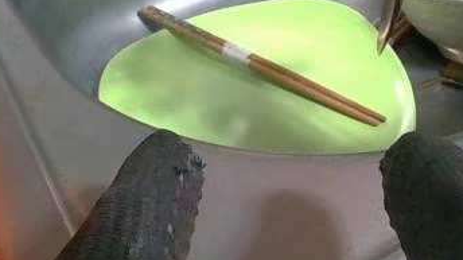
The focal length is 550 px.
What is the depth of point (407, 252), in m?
0.10
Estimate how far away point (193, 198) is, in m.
0.10
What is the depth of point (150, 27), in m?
0.45
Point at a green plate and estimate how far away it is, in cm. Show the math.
Location: (160, 82)
Endpoints: (102, 75), (407, 75)
Size in pixels = 407 - 102 = 305 px
Actual size ≈ 22.4 cm
Distance from the camera = focal length × actual size / size in pixels = 550 × 22.4 / 305 = 40.4 cm
